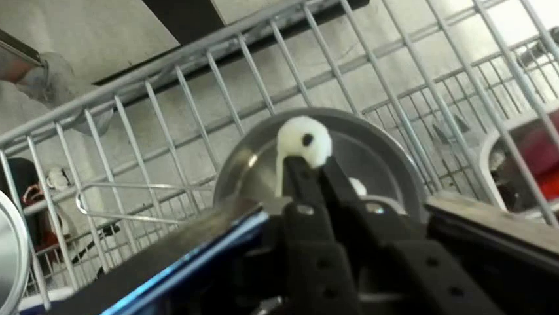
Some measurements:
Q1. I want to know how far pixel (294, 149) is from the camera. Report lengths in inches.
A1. Somewhere near 7.2 inches.

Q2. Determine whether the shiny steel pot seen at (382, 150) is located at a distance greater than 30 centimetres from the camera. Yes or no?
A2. no

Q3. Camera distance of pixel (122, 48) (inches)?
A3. 41.0 inches, roughly.

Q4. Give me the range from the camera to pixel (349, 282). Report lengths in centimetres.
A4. 9.4 centimetres from the camera.

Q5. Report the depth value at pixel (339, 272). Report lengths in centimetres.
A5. Roughly 9.6 centimetres.

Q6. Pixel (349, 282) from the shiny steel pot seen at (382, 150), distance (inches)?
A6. ~5.7 inches

